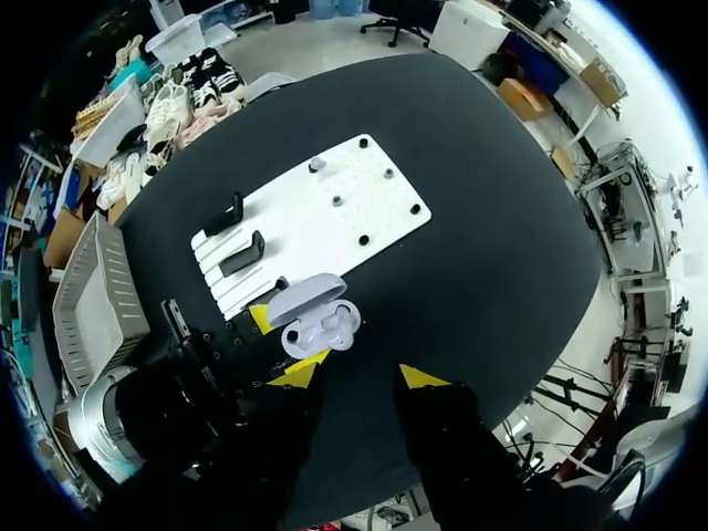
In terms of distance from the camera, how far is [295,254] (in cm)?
27.3

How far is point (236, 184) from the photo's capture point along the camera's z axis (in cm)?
28.4

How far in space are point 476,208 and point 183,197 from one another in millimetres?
455

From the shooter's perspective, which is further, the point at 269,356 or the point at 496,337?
the point at 496,337

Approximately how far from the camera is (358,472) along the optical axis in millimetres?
260

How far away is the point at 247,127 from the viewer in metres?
0.293

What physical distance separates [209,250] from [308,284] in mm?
228

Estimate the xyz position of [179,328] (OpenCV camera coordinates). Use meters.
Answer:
(-0.128, 0.036, 0.128)

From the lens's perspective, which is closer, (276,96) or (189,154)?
(189,154)

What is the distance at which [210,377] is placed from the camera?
0.428 feet

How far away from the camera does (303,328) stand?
0.430 ft

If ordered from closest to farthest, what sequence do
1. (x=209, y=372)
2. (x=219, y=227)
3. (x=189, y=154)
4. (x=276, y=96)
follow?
(x=209, y=372)
(x=219, y=227)
(x=189, y=154)
(x=276, y=96)

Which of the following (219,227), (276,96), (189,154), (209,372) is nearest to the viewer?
(209,372)

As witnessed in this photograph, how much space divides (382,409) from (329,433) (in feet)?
0.263

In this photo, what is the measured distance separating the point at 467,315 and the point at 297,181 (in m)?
0.290

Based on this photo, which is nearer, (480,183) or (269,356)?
(269,356)

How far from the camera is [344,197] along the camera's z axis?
0.284 m

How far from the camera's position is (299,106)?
0.303m

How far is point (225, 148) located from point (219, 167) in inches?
1.47

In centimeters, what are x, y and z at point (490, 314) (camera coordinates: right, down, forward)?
(19.0, 5.3, 29.5)

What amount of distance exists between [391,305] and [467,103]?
0.425m

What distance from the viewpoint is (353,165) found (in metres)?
0.289

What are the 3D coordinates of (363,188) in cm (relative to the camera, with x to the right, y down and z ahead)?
(0.6, -11.5, 28.7)
